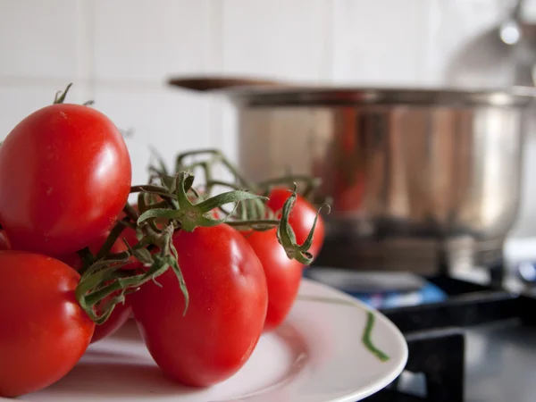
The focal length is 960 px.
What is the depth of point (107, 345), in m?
0.43
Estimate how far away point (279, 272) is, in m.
0.43
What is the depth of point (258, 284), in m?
0.39
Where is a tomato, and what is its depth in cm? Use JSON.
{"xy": [207, 310], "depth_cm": 37.2}
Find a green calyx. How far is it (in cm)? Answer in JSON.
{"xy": [290, 236], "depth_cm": 36.9}
